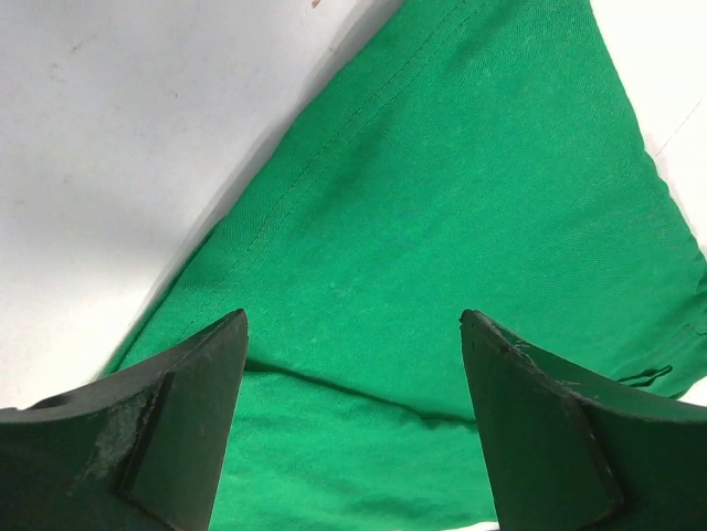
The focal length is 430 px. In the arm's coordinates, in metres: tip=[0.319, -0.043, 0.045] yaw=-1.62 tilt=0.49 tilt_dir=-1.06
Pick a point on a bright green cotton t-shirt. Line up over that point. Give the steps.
Bright green cotton t-shirt: pixel (465, 220)
Where the gripper would land: (315, 264)
Gap right in the image ≈ 0.073 m
Gap up in the image ≈ 0.004 m
Image right, in the arm's axes = (cos(yaw), sin(yaw)) = (cos(-1.62), sin(-1.62)) = (-0.049, -0.999)
Image up, in the arm's axes = (-sin(yaw), cos(yaw)) = (0.999, -0.049)
Move = gap right * image right + gap up * image up = 0.073 * (-0.049, -0.999) + 0.004 * (0.999, -0.049) = (0.000, -0.073) m
Goal = tip + move = (0.319, -0.043) + (0.000, -0.073) = (0.319, -0.116) m
Length of the move = sqrt(0.000^2 + (-0.073)^2) = 0.073 m
Lined up to begin with (within 0.02 m)? 0.073 >= 0.02, so no
